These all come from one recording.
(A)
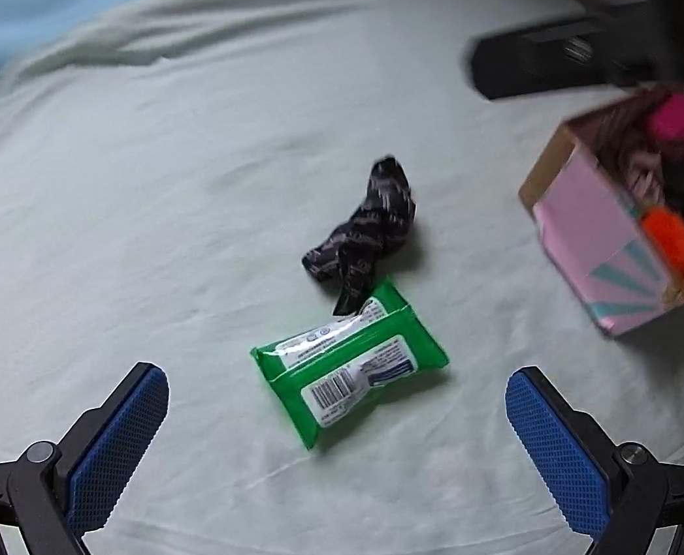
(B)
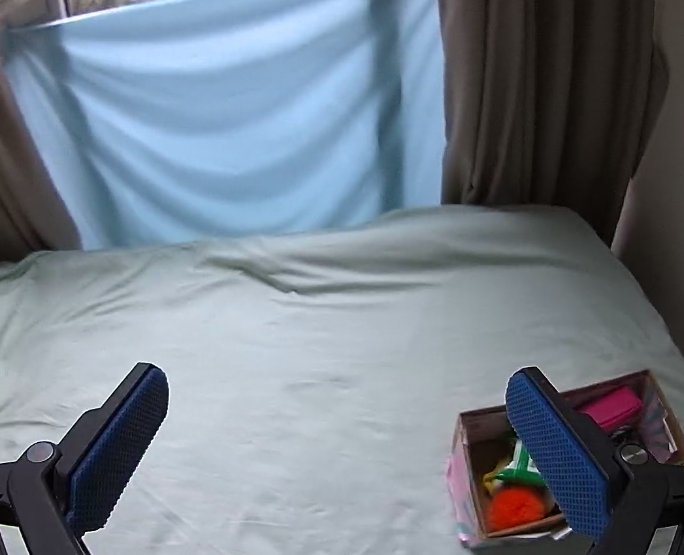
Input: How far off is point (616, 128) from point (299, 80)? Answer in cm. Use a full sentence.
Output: Point (299, 80) and point (616, 128) sit about 78.5 cm from each other.
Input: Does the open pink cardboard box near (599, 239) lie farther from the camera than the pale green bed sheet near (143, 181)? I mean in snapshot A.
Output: no
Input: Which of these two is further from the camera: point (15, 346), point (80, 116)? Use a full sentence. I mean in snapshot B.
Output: When point (15, 346) and point (80, 116) are compared by camera distance, the farther is point (80, 116).
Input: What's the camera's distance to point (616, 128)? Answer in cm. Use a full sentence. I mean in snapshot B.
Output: Seen from the camera, point (616, 128) lies at a depth of 74.7 cm.
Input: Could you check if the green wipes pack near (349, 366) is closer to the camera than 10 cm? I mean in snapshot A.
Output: no
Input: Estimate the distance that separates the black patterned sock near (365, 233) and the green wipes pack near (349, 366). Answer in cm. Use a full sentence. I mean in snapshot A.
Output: As the crow flies, the black patterned sock near (365, 233) to the green wipes pack near (349, 366) is 9.0 cm.
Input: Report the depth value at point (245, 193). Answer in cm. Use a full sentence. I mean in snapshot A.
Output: Along the camera's viewing axis, point (245, 193) is 31.7 cm out.
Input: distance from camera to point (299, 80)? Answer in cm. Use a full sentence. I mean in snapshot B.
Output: Point (299, 80) appears at a camera distance of 88.3 cm.
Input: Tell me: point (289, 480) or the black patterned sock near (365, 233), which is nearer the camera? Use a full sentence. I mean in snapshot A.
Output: Of point (289, 480) and the black patterned sock near (365, 233), the shallower in depth is point (289, 480).
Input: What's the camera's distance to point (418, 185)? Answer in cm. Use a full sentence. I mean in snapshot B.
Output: Point (418, 185) appears at a camera distance of 104.0 cm.
